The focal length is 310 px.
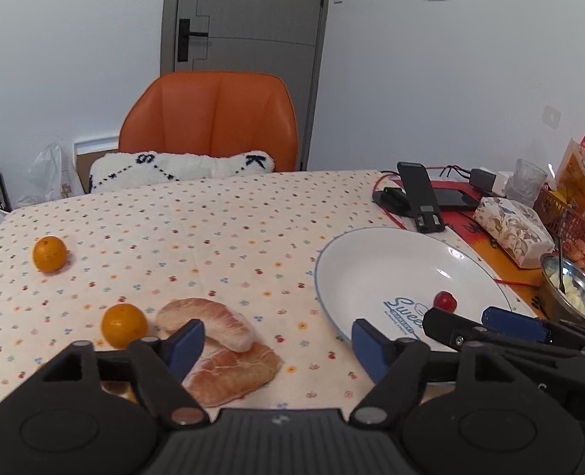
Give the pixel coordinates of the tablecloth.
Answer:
[220,243]

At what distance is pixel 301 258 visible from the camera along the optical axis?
1.135 feet

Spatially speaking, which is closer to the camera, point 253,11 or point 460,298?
point 460,298

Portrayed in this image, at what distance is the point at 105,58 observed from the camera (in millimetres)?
1157

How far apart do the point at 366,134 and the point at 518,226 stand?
3.527ft

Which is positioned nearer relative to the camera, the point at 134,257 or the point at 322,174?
the point at 134,257

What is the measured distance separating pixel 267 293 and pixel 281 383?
0.100 m

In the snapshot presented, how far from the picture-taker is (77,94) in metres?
1.184

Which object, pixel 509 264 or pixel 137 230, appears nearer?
pixel 137 230

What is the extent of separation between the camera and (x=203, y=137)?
784 mm

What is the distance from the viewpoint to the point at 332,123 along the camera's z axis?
5.285 feet

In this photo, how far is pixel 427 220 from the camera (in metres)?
0.438

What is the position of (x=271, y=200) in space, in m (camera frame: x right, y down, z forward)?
(-0.031, -0.055, 0.461)

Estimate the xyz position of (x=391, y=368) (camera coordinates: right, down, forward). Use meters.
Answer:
(0.029, 0.037, 0.081)

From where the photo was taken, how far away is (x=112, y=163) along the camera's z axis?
66.8cm

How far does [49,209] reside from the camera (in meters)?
0.376

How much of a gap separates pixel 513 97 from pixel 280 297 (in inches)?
35.50

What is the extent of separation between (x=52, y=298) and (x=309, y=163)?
1801 mm
